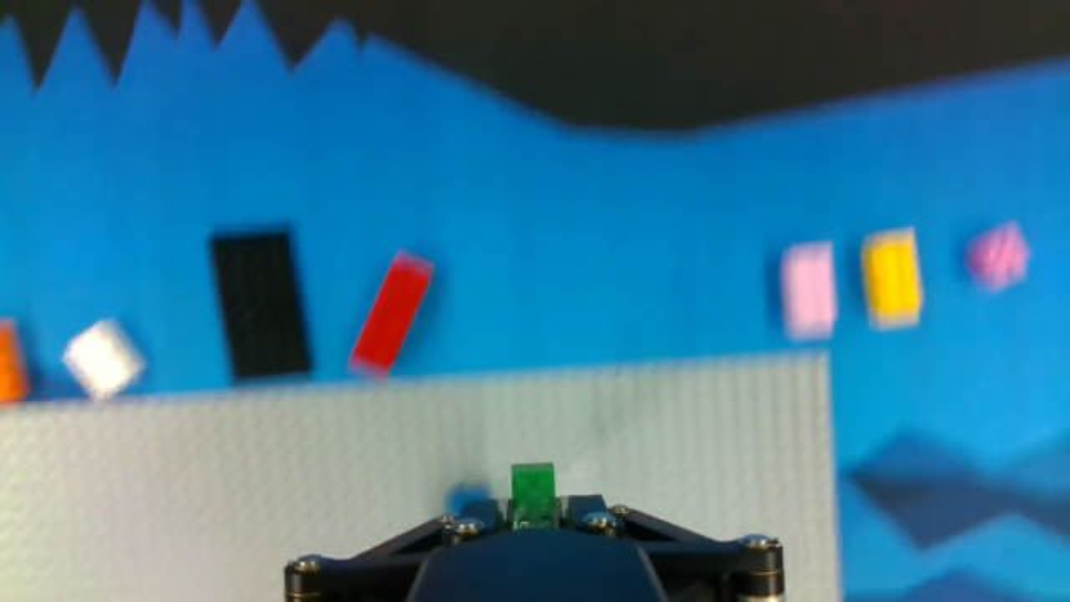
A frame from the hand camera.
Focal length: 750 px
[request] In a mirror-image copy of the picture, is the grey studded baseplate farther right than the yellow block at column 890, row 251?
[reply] Yes
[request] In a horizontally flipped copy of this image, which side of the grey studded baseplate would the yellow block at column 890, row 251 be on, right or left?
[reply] Left
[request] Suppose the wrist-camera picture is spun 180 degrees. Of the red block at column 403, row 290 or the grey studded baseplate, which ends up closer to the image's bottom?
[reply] The red block
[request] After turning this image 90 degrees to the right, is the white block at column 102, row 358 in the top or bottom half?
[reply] Top
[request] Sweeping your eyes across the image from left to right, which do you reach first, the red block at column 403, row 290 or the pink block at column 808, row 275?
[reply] The red block
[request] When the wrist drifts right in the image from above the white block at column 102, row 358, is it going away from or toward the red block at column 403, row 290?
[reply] Toward
